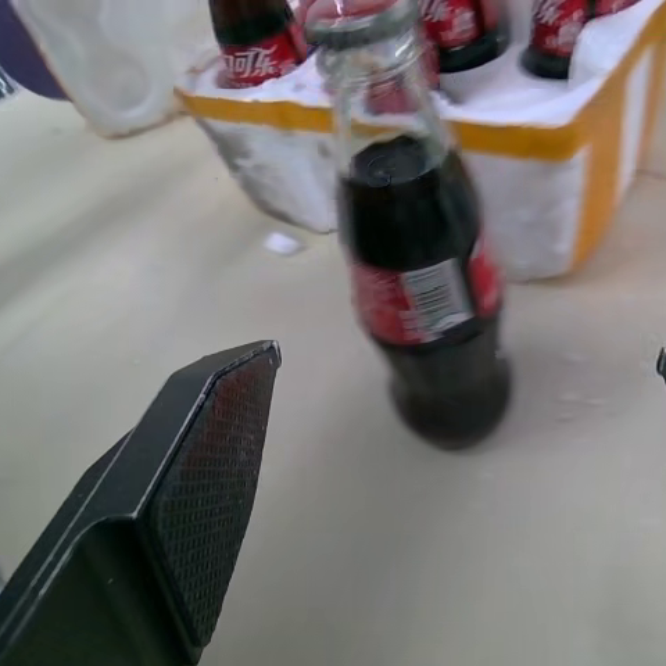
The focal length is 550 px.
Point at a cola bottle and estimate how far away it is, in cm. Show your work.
Location: (428, 294)
Endpoints: (340, 233), (478, 205)
Size in the image = √((478 − 340)² + (233 − 205)²) = 141 px
Physical size ≈ 4.5 cm
Distance from the camera = focal length × physical size ÷ size in the image = 550 × 4.5 ÷ 141 = 17.6 cm
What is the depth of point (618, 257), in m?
0.29
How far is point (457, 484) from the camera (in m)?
0.23
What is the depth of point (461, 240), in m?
0.17
